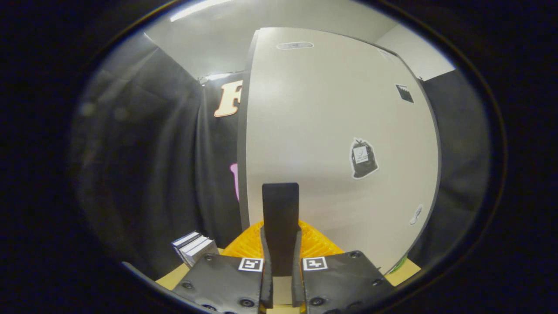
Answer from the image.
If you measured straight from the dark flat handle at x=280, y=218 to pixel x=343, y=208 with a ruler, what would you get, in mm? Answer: Approx. 80 millimeters.
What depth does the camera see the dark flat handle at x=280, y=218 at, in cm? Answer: Approx. 11.3 centimeters.
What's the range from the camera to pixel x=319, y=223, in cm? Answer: Approx. 14.6 centimeters.
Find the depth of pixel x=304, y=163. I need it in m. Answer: Approx. 0.148 meters.
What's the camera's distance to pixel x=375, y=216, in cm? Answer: Approx. 14.7 centimeters.
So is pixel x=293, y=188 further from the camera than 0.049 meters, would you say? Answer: Yes.
